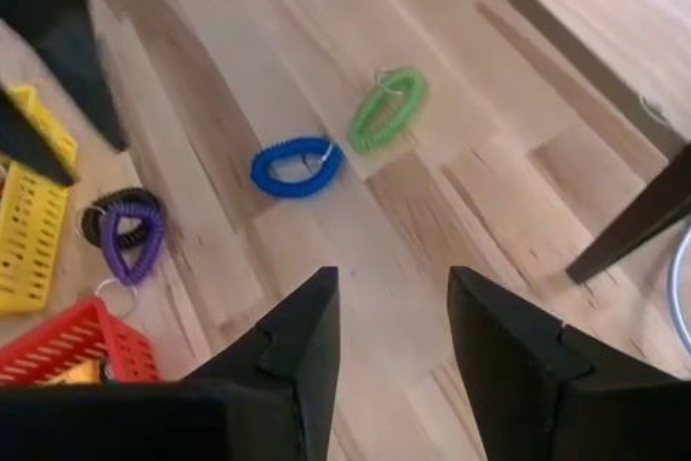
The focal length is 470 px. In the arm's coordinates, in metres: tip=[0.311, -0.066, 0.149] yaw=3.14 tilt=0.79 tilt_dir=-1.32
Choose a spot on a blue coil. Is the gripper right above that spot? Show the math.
Blue coil: at (306, 146)
Where the gripper would land: (448, 350)
Error right in the image ≈ -0.082 m
Error up in the image ≈ 0.129 m
Image right, in the arm's axes = (cos(yaw), sin(yaw)) = (cos(3.14), sin(3.14)) = (-1.000, 0.002)
Image up, in the arm's axes = (-sin(yaw), cos(yaw)) = (-0.002, -1.000)
Move = error right × image right + error up × image up = -0.082 × (-1.000, 0.002) + 0.129 × (-0.002, -1.000) = (0.082, -0.129) m
Target = tip + move = (0.311, -0.066) + (0.082, -0.129) = (0.393, -0.195) m
Length of the move = √(0.082² + (-0.129)²) = 0.153 m
Lined up (within 0.02 m)? 0.153 ≥ 0.02, so no
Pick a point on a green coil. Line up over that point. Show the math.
Green coil: at (401, 83)
Where the gripper would land: (448, 350)
Error right in the image ≈ -0.019 m
Error up in the image ≈ 0.173 m
Image right, in the arm's axes = (cos(yaw), sin(yaw)) = (cos(3.14), sin(3.14)) = (-1.000, 0.002)
Image up, in the arm's axes = (-sin(yaw), cos(yaw)) = (-0.002, -1.000)
Move = error right × image right + error up × image up = -0.019 × (-1.000, 0.002) + 0.173 × (-0.002, -1.000) = (0.019, -0.173) m
Target = tip + move = (0.311, -0.066) + (0.019, -0.173) = (0.330, -0.239) m
Length of the move = √(0.019² + (-0.173)²) = 0.174 m
Already lined up (within 0.02 m)? 0.174 ≥ 0.02, so no
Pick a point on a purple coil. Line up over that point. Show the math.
Purple coil: at (135, 211)
Where the gripper would land: (448, 350)
Error right in the image ≈ -0.193 m
Error up in the image ≈ 0.087 m
Image right, in the arm's axes = (cos(yaw), sin(yaw)) = (cos(3.14), sin(3.14)) = (-1.000, 0.002)
Image up, in the arm's axes = (-sin(yaw), cos(yaw)) = (-0.002, -1.000)
Move = error right × image right + error up × image up = -0.193 × (-1.000, 0.002) + 0.087 × (-0.002, -1.000) = (0.193, -0.087) m
Target = tip + move = (0.311, -0.066) + (0.193, -0.087) = (0.504, -0.153) m
Length of the move = √(0.193² + (-0.087)²) = 0.212 m
Already lined up (within 0.02 m)? 0.212 ≥ 0.02, so no
